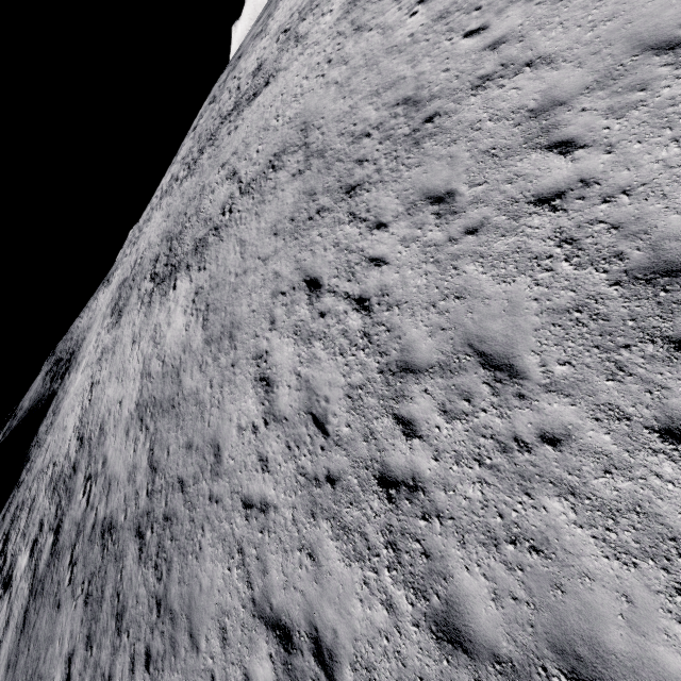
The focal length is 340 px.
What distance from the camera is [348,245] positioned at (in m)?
9.53

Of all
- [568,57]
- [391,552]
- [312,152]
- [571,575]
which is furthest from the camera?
[312,152]

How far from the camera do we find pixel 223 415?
10672 millimetres

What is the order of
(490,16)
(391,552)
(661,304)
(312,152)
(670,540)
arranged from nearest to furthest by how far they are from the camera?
1. (670,540)
2. (661,304)
3. (391,552)
4. (490,16)
5. (312,152)

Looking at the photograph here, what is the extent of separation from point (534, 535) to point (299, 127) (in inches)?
657

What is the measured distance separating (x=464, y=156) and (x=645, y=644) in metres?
8.46

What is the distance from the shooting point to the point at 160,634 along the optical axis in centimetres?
873

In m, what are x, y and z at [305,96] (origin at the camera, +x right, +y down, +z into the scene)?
(-1.62, -11.48, 16.00)

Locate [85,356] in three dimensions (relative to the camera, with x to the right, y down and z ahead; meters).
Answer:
(-30.73, 1.99, 41.06)

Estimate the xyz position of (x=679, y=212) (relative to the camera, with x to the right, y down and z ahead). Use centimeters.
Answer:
(470, -178, 472)

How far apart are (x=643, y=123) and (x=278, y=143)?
48.6 feet

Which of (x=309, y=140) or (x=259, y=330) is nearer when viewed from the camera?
(x=259, y=330)

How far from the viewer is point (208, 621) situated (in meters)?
7.84

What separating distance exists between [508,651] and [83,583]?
49.9 feet

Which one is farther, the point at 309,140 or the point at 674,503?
the point at 309,140

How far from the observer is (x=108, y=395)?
20.6 metres

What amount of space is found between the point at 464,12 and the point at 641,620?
44.2ft

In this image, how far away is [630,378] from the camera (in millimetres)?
4484

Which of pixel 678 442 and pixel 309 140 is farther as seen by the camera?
pixel 309 140

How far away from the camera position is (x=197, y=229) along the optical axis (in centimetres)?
2133

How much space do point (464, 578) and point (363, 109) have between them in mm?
13167

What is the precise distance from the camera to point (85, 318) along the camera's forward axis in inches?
2697

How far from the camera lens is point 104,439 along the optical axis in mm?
17562
